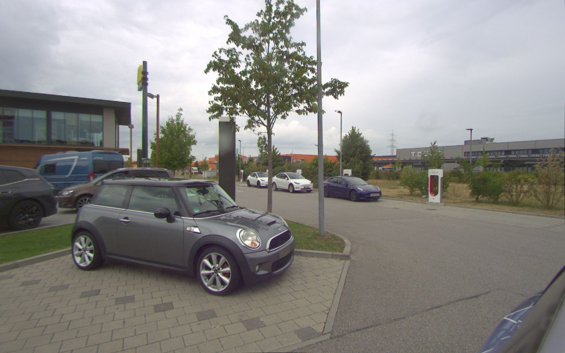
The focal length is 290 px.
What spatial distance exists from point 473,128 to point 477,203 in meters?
12.9

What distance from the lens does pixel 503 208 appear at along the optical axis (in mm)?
12636

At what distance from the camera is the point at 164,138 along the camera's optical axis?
1807cm

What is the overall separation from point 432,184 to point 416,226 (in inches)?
322

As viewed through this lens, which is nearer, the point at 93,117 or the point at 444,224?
the point at 444,224

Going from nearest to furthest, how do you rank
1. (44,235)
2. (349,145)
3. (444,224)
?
1. (44,235)
2. (444,224)
3. (349,145)

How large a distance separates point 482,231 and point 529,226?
2.84 meters

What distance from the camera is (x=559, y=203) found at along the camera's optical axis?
12.7 metres

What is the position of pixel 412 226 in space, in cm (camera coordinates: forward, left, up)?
(852, -389, -149)

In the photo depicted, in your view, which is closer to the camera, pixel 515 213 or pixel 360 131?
pixel 515 213

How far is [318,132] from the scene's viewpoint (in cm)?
669

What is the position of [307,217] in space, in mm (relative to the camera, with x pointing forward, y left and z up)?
(9863, -989, -1428)

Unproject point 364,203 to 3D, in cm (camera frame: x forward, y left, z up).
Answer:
(1524, -445, -154)

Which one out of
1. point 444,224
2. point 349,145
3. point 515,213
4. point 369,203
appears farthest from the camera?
point 349,145

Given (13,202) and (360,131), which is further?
(360,131)

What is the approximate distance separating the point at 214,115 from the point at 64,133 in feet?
113

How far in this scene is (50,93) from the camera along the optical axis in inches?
1222

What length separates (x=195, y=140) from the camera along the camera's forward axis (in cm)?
1906

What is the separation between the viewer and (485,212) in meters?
12.1

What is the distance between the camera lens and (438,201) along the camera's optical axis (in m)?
15.1

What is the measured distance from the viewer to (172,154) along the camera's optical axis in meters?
17.5

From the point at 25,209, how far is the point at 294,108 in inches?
294

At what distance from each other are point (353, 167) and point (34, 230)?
72.1 ft
